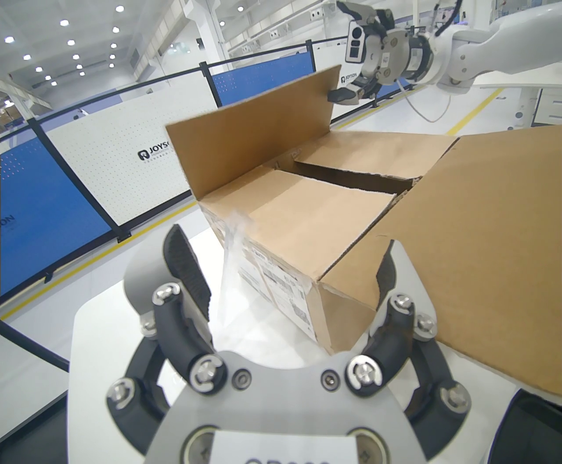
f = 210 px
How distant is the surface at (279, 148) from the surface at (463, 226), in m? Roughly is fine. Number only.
0.27

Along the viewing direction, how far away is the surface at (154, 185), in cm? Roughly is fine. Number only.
210

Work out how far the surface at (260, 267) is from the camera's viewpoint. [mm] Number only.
234

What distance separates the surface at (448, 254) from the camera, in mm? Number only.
126

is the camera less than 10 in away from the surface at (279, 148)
No

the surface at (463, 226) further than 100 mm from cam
Yes

